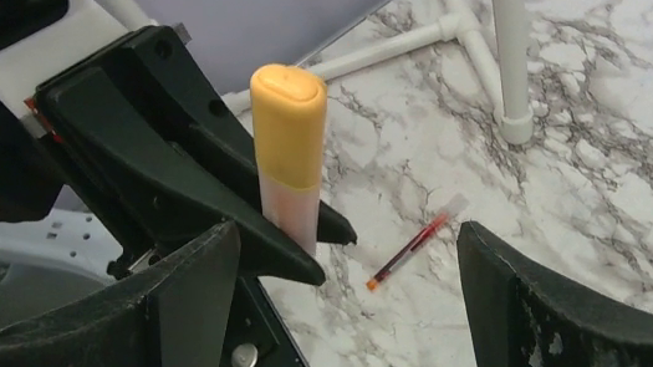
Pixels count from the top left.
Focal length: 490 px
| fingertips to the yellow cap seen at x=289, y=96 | 45 mm |
